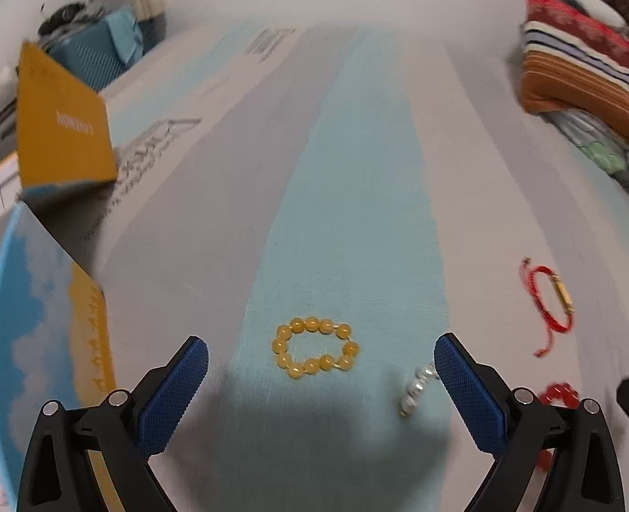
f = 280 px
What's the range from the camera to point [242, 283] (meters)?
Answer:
About 0.204 m.
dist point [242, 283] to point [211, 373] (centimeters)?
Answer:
About 7.0 cm.
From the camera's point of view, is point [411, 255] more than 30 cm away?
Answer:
No.
